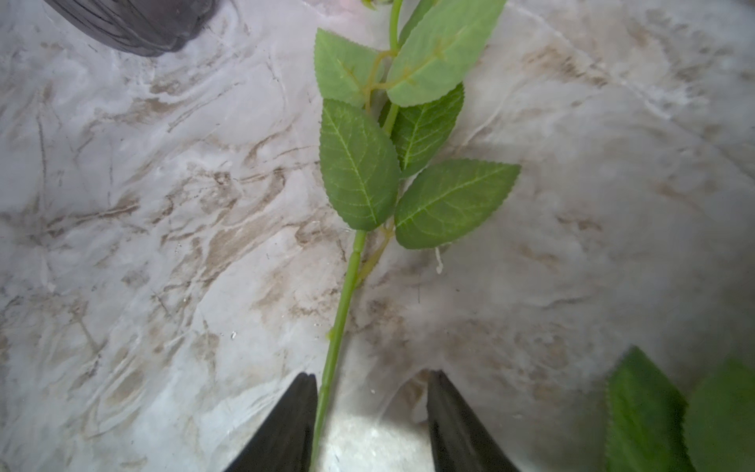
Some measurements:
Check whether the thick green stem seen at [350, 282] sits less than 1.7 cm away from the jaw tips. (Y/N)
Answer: N
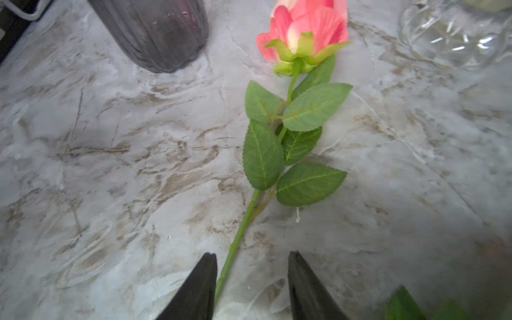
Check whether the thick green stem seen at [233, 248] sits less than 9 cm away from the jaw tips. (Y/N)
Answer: Y
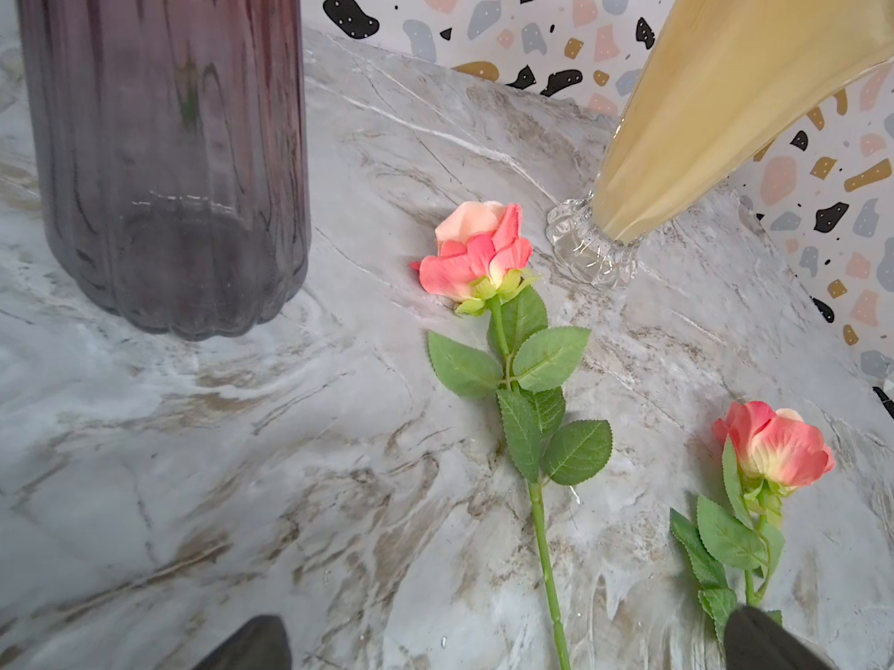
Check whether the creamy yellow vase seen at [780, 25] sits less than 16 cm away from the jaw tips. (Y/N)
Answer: N
